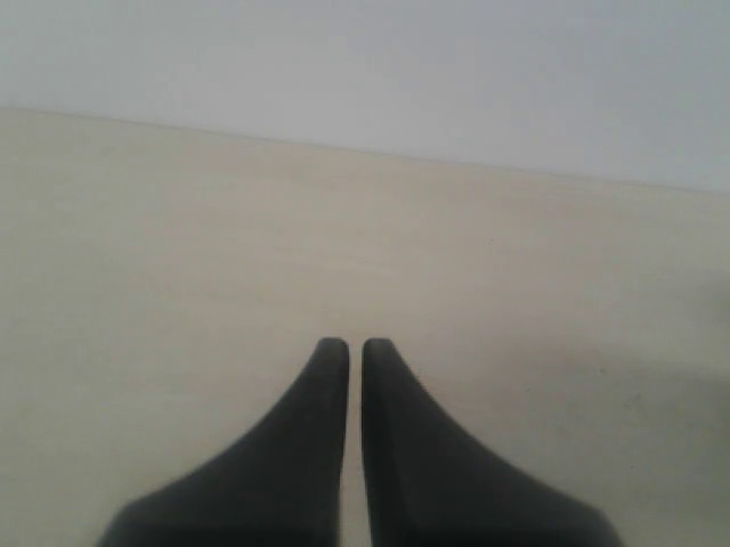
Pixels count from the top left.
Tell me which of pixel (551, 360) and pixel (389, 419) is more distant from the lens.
pixel (551, 360)
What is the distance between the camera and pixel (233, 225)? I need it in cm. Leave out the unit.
52.6
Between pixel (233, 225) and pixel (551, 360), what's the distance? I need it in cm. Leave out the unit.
30.2
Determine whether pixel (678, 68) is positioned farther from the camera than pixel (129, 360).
Yes
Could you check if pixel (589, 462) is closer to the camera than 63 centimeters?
Yes
